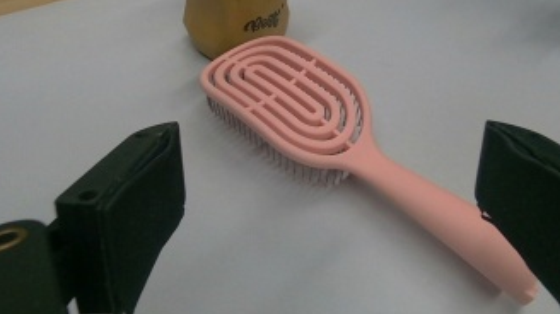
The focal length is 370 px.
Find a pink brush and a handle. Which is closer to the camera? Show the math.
Pink brush: pixel (292, 101), depth ≈ 22.4 cm
Handle: pixel (444, 214), depth ≈ 18.6 cm
Comparison: 18.6 < 22.4
Closer to the camera: handle
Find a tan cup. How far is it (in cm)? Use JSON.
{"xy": [238, 9], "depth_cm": 26.3}
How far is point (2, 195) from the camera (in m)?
0.20
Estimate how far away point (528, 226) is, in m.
0.08
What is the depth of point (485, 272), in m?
0.18
